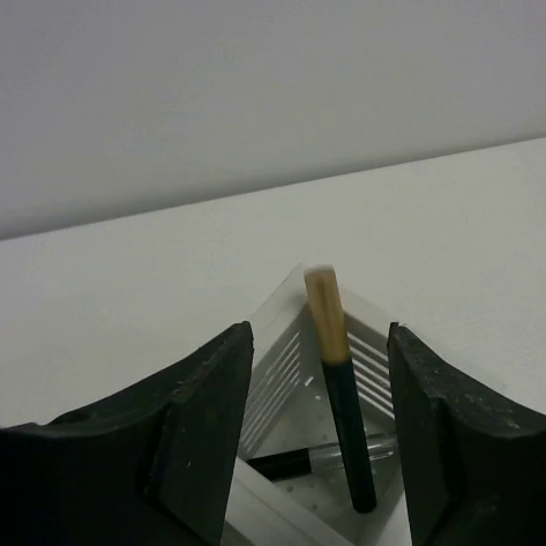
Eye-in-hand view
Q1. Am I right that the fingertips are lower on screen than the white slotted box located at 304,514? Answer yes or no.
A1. No.

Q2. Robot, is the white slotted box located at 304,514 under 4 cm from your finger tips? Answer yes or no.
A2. No.

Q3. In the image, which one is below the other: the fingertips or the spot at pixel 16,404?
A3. The spot at pixel 16,404.

